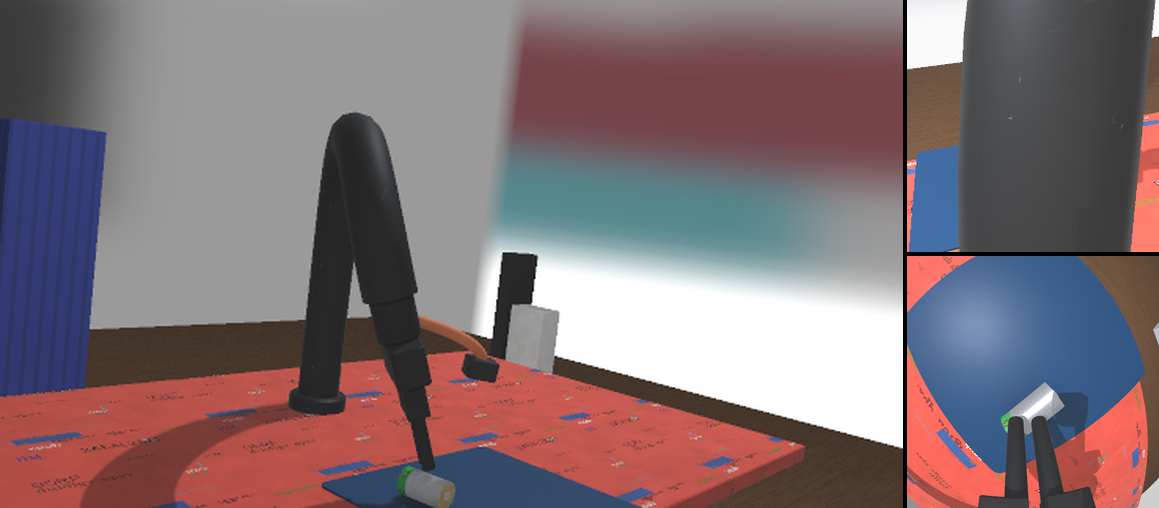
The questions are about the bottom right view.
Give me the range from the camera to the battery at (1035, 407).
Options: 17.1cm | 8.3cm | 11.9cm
11.9cm
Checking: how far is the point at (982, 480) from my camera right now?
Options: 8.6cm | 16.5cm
16.5cm
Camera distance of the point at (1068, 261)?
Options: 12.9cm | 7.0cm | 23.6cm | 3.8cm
12.9cm
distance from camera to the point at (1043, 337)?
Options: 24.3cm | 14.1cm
14.1cm
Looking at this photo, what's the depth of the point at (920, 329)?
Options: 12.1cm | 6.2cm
12.1cm
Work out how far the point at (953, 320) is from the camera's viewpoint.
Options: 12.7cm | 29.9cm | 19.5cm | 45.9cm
12.7cm
